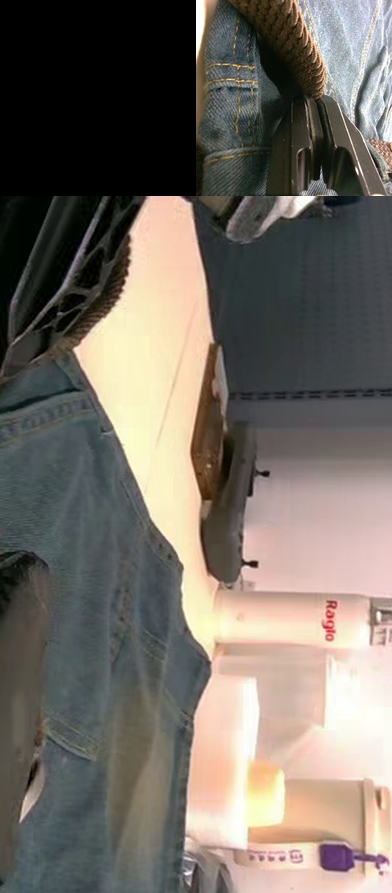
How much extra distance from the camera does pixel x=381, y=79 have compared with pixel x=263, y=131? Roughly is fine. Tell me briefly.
Estimated 14 cm.
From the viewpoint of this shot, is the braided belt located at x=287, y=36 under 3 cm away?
No
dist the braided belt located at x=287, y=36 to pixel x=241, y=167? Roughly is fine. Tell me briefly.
Roughly 5 cm in a straight line.
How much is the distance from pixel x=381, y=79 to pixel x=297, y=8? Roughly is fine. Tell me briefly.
Roughly 20 cm.
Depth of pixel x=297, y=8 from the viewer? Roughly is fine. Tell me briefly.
Approximately 6 cm.
